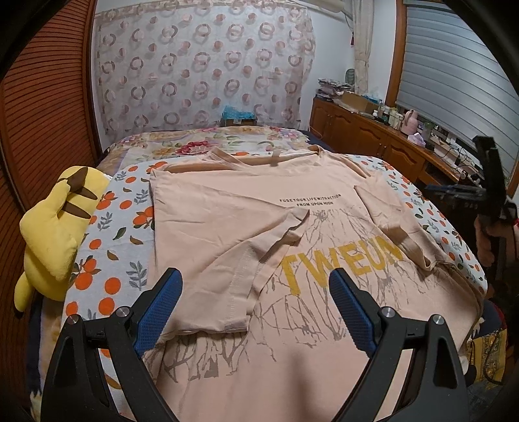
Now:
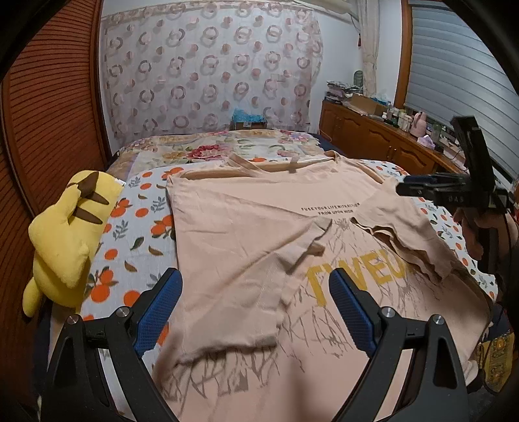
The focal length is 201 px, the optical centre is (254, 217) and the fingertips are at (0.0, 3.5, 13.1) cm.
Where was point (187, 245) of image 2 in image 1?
[165, 234]
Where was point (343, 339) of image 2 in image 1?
[316, 328]
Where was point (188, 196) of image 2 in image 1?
[169, 188]
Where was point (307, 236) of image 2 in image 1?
[282, 226]
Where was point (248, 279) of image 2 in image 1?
[219, 266]
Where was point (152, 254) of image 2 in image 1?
[133, 243]
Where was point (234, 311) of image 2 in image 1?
[205, 296]
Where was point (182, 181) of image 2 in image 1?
[165, 174]
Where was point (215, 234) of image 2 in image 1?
[193, 224]
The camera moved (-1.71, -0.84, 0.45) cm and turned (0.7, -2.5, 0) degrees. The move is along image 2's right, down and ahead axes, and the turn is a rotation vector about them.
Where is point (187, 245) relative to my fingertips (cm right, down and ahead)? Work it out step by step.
Same point in image 1: (165, 234)
Lens distortion: too large to triangulate
Estimated depth ≈ 19.7 cm
Right of the camera ≈ -7.0 cm
Down from the camera ≈ 2.9 cm
From the fingertips = (right, down, depth) − fingertips = (-7.0, 2.9, 19.7) − (0.0, 3.5, 13.1) = (-7.0, -0.6, 6.6) cm
Between the fingers? no
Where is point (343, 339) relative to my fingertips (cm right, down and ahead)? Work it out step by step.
Same point in image 1: (316, 328)
Lens distortion: too large to triangulate
Estimated depth ≈ 13.6 cm
Right of the camera ≈ 7.6 cm
Down from the camera ≈ 10.4 cm
From the fingertips = (right, down, depth) − fingertips = (7.6, 10.4, 13.6) − (0.0, 3.5, 13.1) = (7.6, 6.9, 0.5) cm
Between the fingers? no
